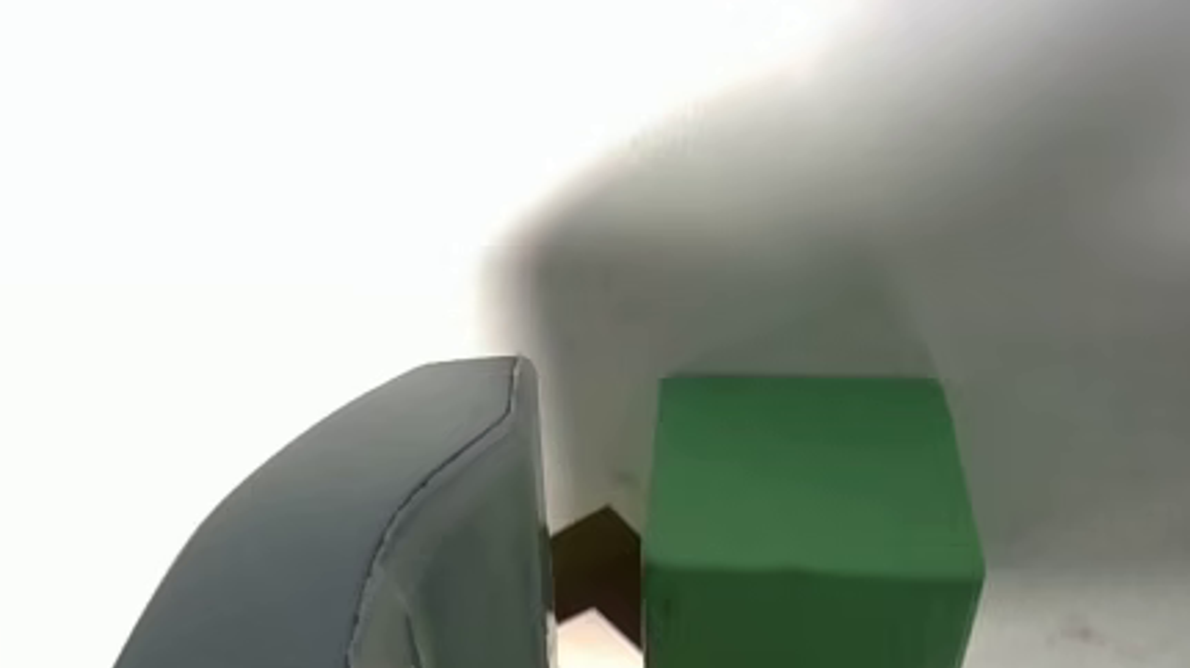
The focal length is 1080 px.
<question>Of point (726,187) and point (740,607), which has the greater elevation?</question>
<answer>point (740,607)</answer>
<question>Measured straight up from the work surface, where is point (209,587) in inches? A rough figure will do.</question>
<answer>3in</answer>
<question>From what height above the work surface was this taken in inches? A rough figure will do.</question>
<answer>5in</answer>
